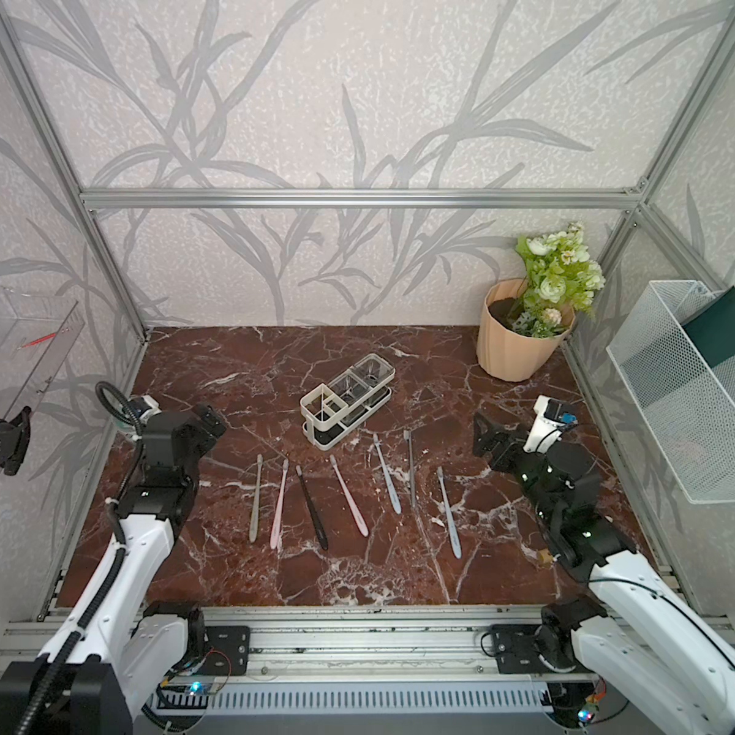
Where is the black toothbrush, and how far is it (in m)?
(323, 536), 0.873 m
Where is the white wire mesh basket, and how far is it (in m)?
(708, 385), 0.667 m
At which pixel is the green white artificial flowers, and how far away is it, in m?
(561, 278), 0.928 m
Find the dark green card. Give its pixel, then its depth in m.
(725, 327), 0.735 m
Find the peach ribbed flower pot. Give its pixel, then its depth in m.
(503, 351), 1.024 m
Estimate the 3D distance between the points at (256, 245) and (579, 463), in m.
0.82
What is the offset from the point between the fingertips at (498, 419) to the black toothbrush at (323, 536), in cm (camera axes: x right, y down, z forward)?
-31.3, 23.6, 7.1
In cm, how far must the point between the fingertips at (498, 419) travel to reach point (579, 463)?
21.6
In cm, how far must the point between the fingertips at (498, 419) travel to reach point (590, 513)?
22.2
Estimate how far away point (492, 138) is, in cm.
89.5
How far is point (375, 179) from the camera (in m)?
0.95
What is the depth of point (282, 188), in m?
0.96
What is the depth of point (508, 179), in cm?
95.6
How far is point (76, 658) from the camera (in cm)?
40.9
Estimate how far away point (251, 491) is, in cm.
93.5
